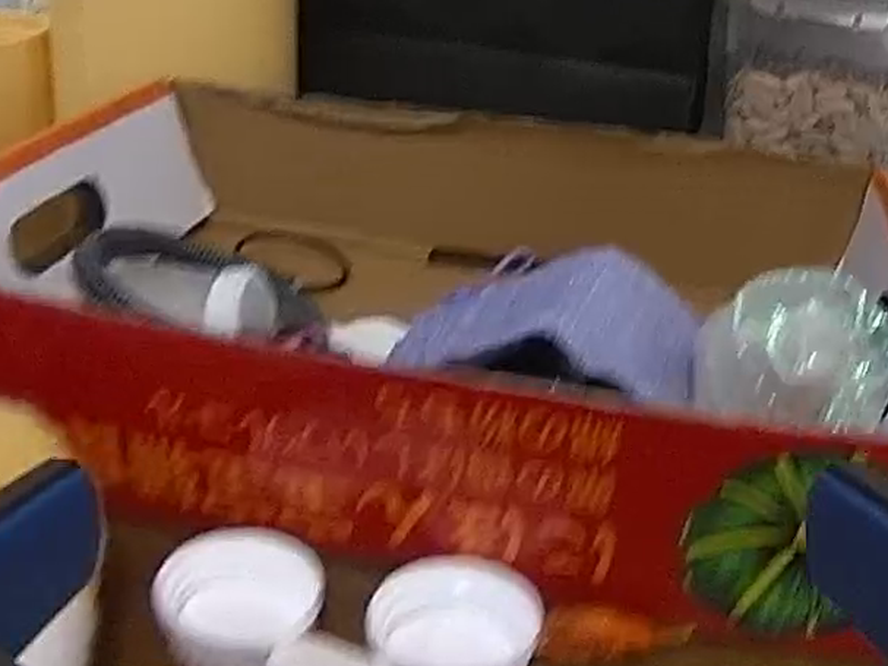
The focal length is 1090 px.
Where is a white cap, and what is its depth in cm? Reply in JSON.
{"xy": [458, 627], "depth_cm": 24.7}
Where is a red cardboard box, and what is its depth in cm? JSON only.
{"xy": [629, 508], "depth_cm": 25.3}
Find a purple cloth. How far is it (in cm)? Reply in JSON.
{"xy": [588, 316], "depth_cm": 32.7}
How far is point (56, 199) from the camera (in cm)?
40.6
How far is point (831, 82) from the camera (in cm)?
56.9
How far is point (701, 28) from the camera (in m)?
0.598
